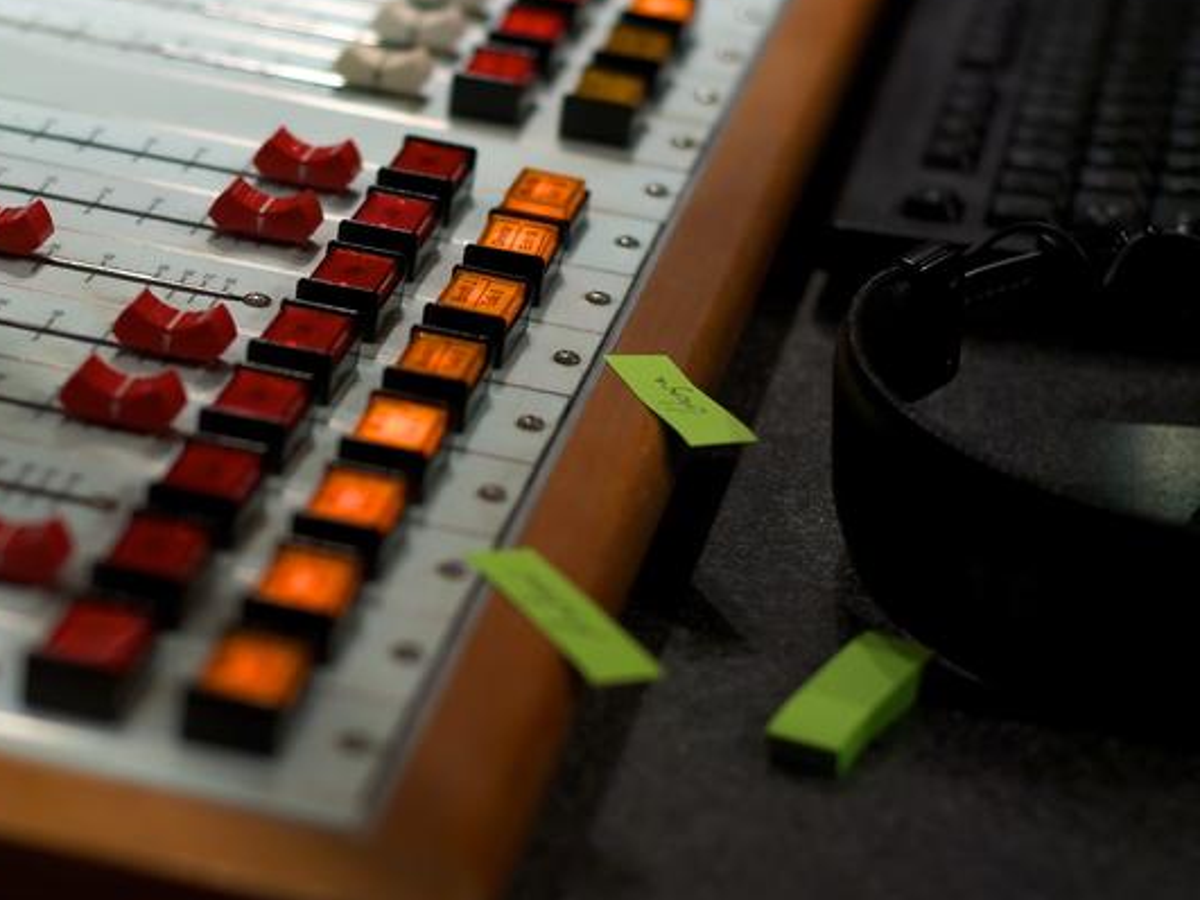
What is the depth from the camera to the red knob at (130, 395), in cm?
75.1
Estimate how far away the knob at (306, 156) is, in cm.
86.2
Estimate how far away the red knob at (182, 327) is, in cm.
78.2
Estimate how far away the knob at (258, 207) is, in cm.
84.6
